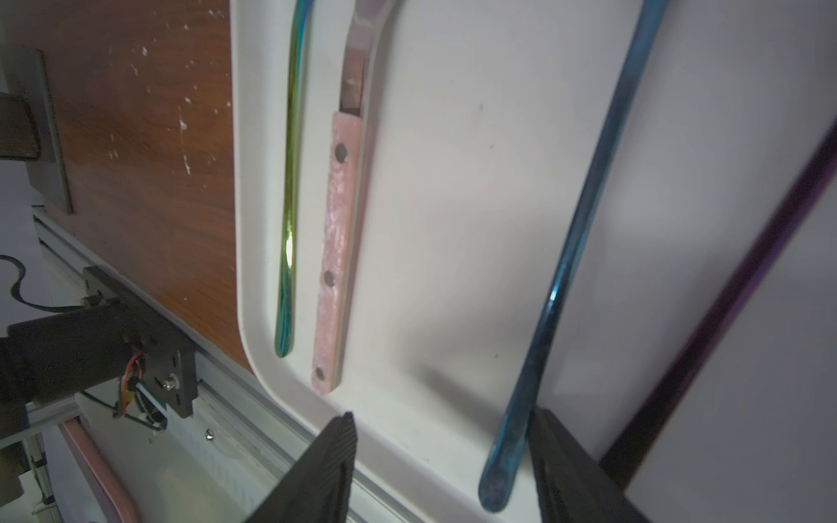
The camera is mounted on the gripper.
Prompt: If the dark purple spoon near x=742, y=287 and the pink-handled spoon near x=337, y=253 swapped places, would the dark purple spoon near x=742, y=287 end up closer to the camera than it is now?
Response: No.

Prompt: With zero at the image's left edge, would a horizontal ruler reading at the pink-handled spoon near x=337, y=253 exceed one at the dark purple spoon near x=742, y=287?
Response: No.

Prompt: Swinging the camera right or left: which one points it more at the blue fork near x=591, y=182?
Response: Right.

Prompt: Swinging the camera left or right would put the dark purple spoon near x=742, y=287 farther from the centre of view. Which is it?
Response: Left.

Prompt: If pixel rows were numbered from the bottom of the photo upward, which of the blue fork near x=591, y=182 or the dark purple spoon near x=742, y=287 would sit on a lower-numbered row?
Response: The dark purple spoon.

